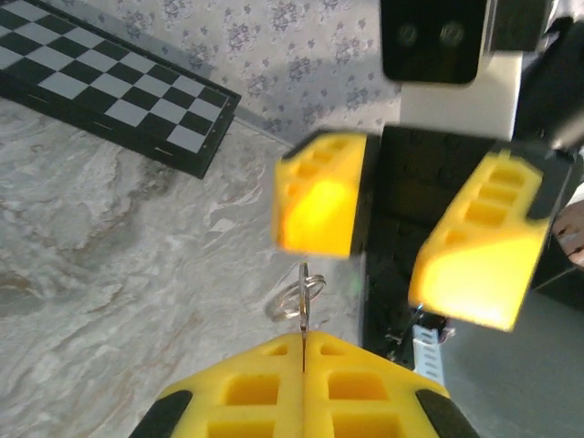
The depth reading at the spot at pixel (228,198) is 49.1cm.
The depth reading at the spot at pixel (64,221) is 37.1cm.
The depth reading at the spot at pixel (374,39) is 52.8cm.
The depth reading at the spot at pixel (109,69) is 48.5cm.
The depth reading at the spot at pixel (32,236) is 34.8cm.
